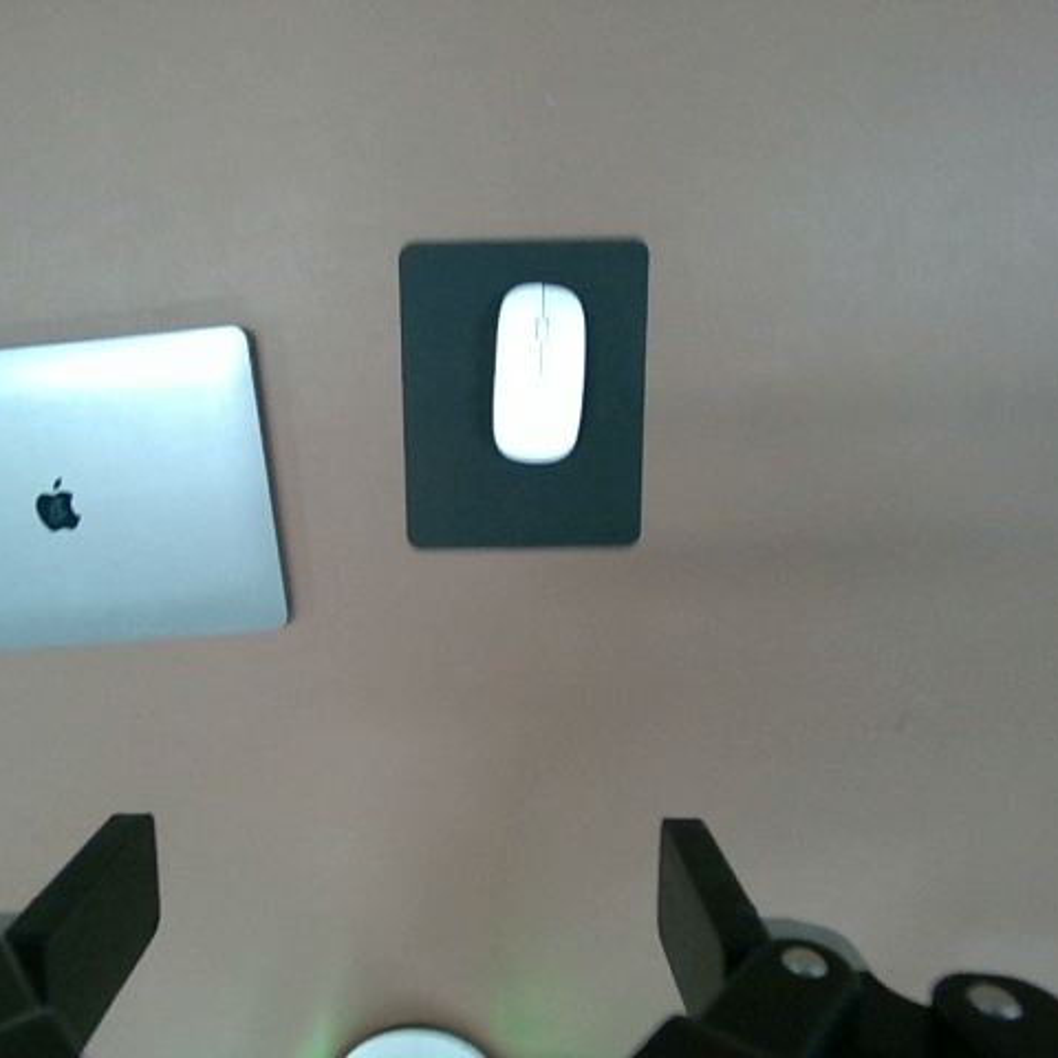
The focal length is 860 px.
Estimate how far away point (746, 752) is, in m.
0.646
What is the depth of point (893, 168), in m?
0.546
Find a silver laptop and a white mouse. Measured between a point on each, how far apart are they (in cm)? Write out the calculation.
Silver laptop: at (45, 494), depth ≈ 59.6 cm
White mouse: at (538, 362), depth ≈ 55.2 cm
Gap across the image ≈ 35.2 cm
Depth gap = 59.6 - 55.2 = 4.4 cm
Straight-line distance = √(gap across the image² + depth gap²) = √(35.2² + 4.4²) = 35.5 cm
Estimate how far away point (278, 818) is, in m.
0.664
